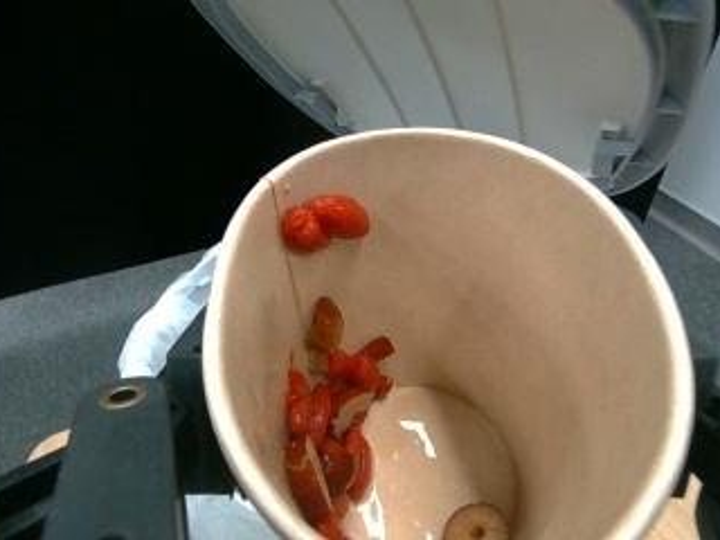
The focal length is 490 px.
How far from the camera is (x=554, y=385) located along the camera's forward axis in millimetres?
109

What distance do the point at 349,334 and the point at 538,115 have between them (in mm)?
126

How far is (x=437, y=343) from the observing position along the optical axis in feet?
0.517

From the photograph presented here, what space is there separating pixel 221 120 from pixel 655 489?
1203 millimetres

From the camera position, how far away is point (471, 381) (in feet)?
0.520

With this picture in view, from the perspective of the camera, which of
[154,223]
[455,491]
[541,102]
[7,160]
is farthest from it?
[154,223]

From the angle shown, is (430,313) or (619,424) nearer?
(619,424)

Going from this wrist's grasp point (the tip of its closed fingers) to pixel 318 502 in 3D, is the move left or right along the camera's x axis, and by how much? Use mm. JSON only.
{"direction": "left", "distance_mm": 19}

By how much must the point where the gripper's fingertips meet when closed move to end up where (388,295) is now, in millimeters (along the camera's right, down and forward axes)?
(-3, 1, 33)

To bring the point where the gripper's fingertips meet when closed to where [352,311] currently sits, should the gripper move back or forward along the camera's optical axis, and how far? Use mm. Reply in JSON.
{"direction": "forward", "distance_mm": 30}

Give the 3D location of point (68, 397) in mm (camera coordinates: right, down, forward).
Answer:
(-751, 328, 1275)

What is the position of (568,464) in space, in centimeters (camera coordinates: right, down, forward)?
(4.0, 3.8, 9.3)

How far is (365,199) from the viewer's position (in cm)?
11.4

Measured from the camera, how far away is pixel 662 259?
1.486 meters

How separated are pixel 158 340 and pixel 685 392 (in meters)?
0.199

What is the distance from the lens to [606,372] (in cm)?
8.6

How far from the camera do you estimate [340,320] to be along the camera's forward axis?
0.440 ft

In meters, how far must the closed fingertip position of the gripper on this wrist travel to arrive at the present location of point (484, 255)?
0.024

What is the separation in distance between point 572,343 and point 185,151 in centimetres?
120.1

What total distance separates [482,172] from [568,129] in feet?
0.386

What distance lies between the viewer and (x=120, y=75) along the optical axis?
991 millimetres

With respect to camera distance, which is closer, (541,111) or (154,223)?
(541,111)

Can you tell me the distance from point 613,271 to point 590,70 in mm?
112

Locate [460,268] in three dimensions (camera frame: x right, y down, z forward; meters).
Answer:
(0.027, 0.000, 0.131)

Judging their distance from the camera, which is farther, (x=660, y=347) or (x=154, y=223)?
(x=154, y=223)

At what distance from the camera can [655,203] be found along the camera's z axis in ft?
5.358

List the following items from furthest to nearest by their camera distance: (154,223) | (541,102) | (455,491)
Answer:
(154,223), (541,102), (455,491)
